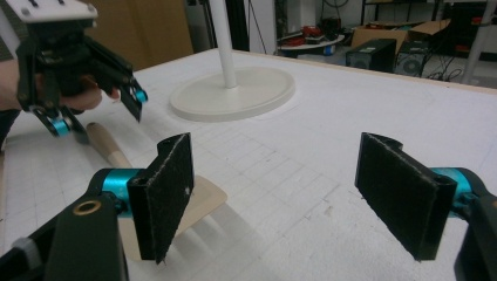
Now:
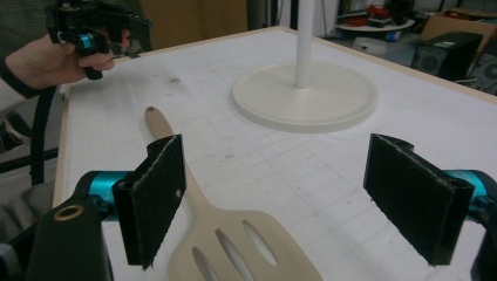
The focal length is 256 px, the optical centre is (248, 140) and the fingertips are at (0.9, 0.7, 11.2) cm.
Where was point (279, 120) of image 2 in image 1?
[211, 113]
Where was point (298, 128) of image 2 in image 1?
[227, 116]
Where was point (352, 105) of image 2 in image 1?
[272, 93]
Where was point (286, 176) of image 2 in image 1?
[217, 152]
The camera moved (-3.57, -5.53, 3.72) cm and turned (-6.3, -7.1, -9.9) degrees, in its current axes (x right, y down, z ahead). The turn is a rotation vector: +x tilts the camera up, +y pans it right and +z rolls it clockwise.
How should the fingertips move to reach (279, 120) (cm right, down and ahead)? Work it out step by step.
Same point in image 1: (211, 113)
Lens distortion: small
Corrected for the turn = (211, 113) rotated by (6.3, 7.1, 9.9) degrees = (250, 81)
Shift in y = 81 − 120 = -39 px
Pixels from centre = 81 − 140 = -59 px
Depth = (focal length × move down − pixels from centre × move ahead) / shift = (256 × (-5.53) − (-59) × 3.72) / (-39) = (-1415.68 − (-219.48)) / (-39) = -1196.2 / (-39) = 30.7 cm
Right of the camera = (x − centre x) × depth / focal length = (279 − 248) × 30.7 / 256 = 3.7 cm
Down from the camera = (y − centre y) × depth / focal length = (120 − 140) × 30.7 / 256 = -2.4 cm
Offset = (right, down, depth) − fingertips = (3.7, -2.4, 30.7) − (0.9, 0.7, 11.2) = (2.8, -3.1, 19.5) cm
Would the fingertips close on that exact spot? no
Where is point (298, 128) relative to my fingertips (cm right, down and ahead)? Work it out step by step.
Same point in image 1: (227, 116)
Lens distortion: small
Corrected for the turn = (227, 116) rotated by (6.3, 7.1, 9.9) degrees = (266, 87)
Shift in y = 87 − 128 = -41 px
Pixels from centre = 87 − 140 = -53 px
Depth = (focal length × move down − pixels from centre × move ahead) / shift = (256 × (-5.53) − (-53) × 3.72) / (-41) = (-1415.68 − (-197.16)) / (-41) = -1218.52 / (-41) = 29.7 cm
Right of the camera = (x − centre x) × depth / focal length = (298 − 248) × 29.7 / 256 = 5.8 cm
Down from the camera = (y − centre y) × depth / focal length = (128 − 140) × 29.7 / 256 = -1.4 cm
Offset = (right, down, depth) − fingertips = (5.8, -1.4, 29.7) − (0.9, 0.7, 11.2) = (4.9, -2.1, 18.5) cm
Would the fingertips close on that exact spot? no
